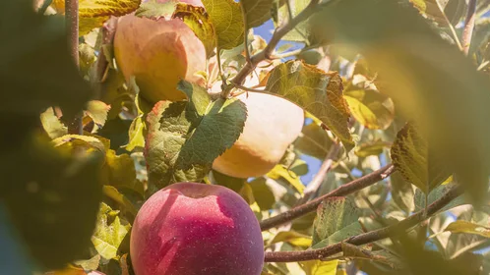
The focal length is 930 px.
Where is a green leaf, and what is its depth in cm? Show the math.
Pixel: (313, 94)
Opposite edges: (276, 66), (351, 137)
Span in pixels = sqrt((351 - 276)^2 + (137 - 66)^2) = 103 px
Actual span ≈ 6.1 cm
Distance from the camera = focal length * actual span / span in pixels = 930 * 6.1 / 103 = 55.1 cm
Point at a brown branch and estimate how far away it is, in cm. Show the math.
Pixel: (332, 193)
Opposite edges: (261, 228), (394, 167)
Span in pixels = sqrt((394 - 261)^2 + (228 - 167)^2) = 146 px
Actual span ≈ 10.0 cm
Distance from the camera = focal length * actual span / span in pixels = 930 * 10.0 / 146 = 63.7 cm
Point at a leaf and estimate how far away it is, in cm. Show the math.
Pixel: (190, 136)
Opposite edges: (149, 171), (234, 98)
Span in pixels = sqrt((234 - 149)^2 + (171 - 98)^2) = 112 px
Actual span ≈ 6.6 cm
Distance from the camera = focal length * actual span / span in pixels = 930 * 6.6 / 112 = 54.8 cm
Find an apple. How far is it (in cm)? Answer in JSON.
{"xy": [196, 247], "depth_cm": 53.7}
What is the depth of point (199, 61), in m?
0.630
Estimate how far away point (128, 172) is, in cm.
61.9
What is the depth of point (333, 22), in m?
0.305
